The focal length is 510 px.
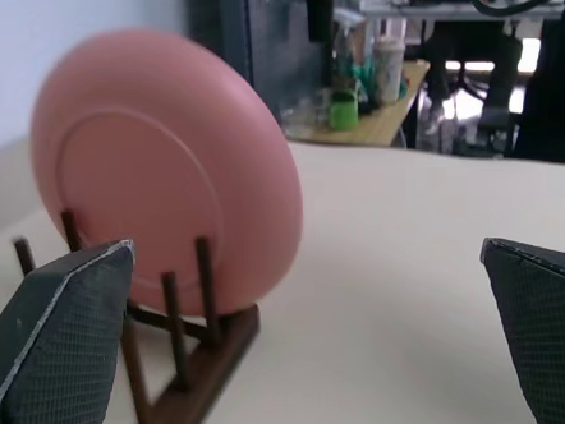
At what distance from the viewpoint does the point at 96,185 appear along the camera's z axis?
311 mm

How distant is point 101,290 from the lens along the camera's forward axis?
3.32 inches

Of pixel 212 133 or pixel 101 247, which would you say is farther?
pixel 212 133

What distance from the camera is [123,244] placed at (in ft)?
0.320

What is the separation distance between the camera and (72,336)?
71 mm

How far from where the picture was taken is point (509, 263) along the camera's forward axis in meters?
0.093

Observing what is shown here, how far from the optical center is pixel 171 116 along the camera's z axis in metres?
0.263

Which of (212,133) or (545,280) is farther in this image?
(212,133)

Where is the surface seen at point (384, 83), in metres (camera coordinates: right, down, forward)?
(0.279, -0.354, 1.399)

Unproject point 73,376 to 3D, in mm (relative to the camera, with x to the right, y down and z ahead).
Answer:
(-30, 23, 71)

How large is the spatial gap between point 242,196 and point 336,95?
1.028 m

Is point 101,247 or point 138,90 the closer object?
point 101,247

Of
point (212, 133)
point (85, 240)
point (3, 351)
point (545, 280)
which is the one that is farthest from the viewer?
point (85, 240)

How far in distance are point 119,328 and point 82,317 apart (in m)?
0.019

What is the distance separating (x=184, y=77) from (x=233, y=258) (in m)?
0.105

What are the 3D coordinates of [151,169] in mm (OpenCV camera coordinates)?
(-74, -24, 284)

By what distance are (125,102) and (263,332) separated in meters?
0.185

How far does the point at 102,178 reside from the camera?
0.998 feet

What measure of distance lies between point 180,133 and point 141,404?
0.457 feet

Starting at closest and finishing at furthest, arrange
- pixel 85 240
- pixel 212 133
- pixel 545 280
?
pixel 545 280 < pixel 212 133 < pixel 85 240

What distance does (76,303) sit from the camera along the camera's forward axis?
0.241ft

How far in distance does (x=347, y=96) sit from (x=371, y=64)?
0.211 metres

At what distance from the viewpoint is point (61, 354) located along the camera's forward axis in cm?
6.8
